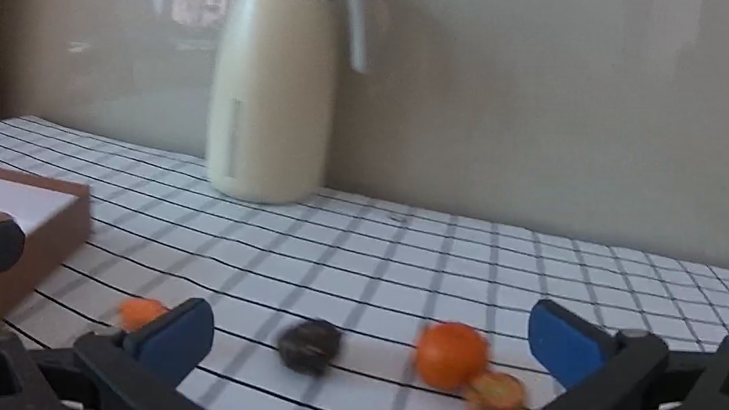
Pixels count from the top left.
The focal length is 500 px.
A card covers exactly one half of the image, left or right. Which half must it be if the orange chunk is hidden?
right
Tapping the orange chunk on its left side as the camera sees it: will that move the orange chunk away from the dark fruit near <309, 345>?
yes
